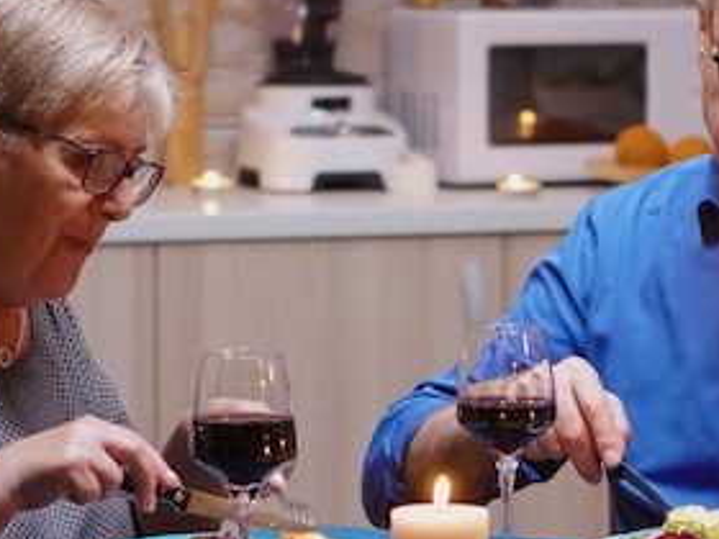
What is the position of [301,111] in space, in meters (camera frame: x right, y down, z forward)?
(-0.10, -0.28, 4.37)

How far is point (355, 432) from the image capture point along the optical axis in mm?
4040

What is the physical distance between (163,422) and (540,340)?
2.08 m

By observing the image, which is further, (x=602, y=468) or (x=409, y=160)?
(x=409, y=160)

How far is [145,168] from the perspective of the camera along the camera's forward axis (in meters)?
2.29

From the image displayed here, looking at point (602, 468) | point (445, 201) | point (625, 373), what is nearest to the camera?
point (602, 468)

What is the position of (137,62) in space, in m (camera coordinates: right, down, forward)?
(-0.20, -0.19, 2.24)

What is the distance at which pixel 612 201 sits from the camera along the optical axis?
8.61 ft

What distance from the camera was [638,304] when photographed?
8.29 feet

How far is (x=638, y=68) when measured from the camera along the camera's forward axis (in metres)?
4.36

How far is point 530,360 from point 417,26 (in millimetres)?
2560

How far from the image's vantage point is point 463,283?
4.05m

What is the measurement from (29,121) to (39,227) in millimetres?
96

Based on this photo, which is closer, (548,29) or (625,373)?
(625,373)

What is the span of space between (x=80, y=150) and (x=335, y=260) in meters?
1.81

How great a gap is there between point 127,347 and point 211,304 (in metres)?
0.15

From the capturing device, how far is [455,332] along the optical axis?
406cm

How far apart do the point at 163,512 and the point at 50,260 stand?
29 cm

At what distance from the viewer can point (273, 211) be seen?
3.98 metres

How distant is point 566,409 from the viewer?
2068 mm

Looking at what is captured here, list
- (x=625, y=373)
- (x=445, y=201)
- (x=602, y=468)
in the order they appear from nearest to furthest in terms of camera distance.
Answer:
(x=602, y=468)
(x=625, y=373)
(x=445, y=201)

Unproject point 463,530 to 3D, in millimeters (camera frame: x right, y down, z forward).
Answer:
(74, 184, 1728)

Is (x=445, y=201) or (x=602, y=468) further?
(x=445, y=201)
